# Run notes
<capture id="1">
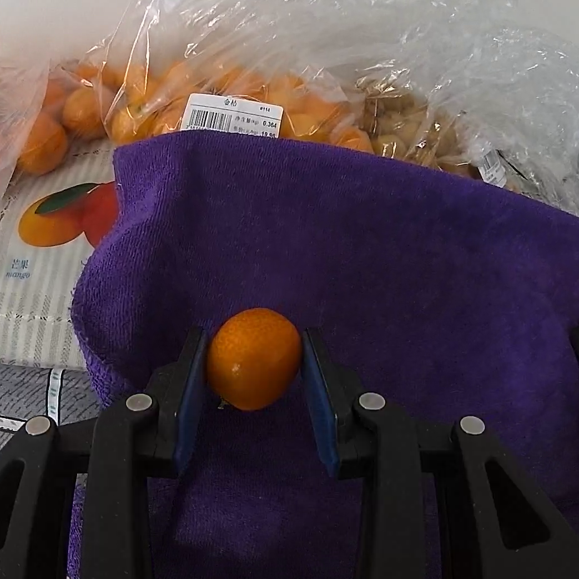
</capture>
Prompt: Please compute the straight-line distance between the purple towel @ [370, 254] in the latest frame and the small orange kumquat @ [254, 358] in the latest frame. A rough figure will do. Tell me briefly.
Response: roughly 95 mm

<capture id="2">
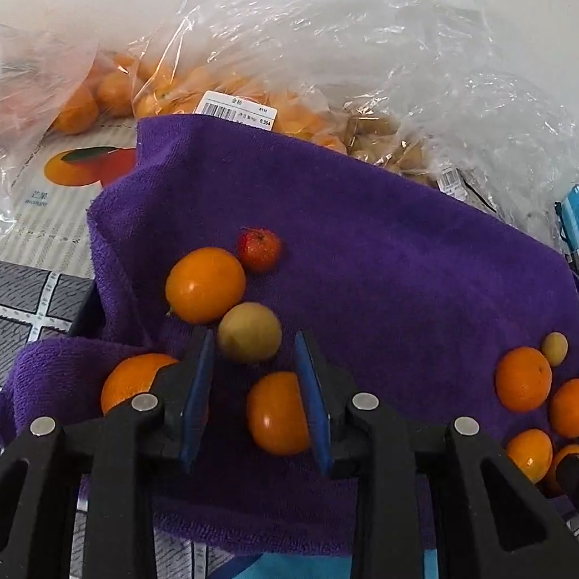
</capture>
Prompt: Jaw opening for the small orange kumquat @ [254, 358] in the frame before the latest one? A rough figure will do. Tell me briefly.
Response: Probably around 34 mm.

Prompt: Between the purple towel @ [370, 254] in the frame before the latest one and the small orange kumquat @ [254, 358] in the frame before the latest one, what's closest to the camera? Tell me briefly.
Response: Going with the small orange kumquat.

